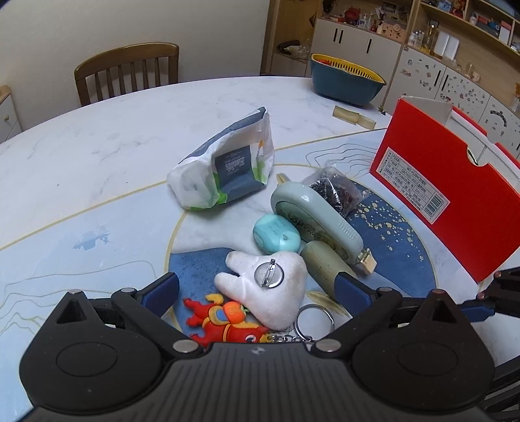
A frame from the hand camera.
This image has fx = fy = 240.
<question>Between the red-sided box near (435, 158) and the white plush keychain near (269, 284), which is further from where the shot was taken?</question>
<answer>The red-sided box</answer>
